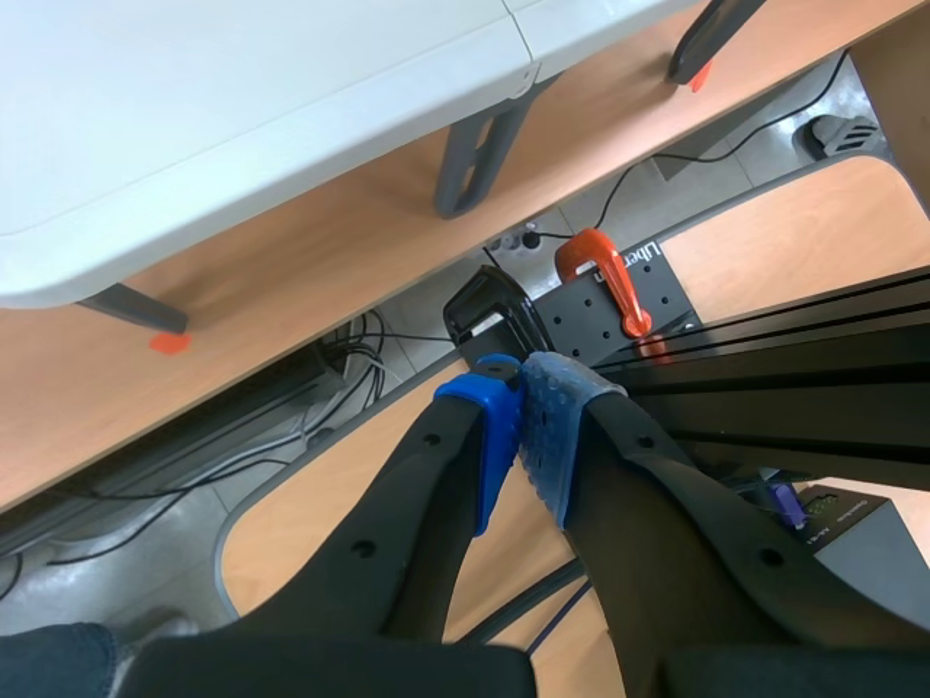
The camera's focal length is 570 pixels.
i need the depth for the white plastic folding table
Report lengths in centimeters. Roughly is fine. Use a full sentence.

The range from the camera to the white plastic folding table is 22cm.

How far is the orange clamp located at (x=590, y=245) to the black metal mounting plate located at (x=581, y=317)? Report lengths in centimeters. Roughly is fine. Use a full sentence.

The estimated distance from the black metal mounting plate located at (x=581, y=317) to the orange clamp located at (x=590, y=245) is 6cm.

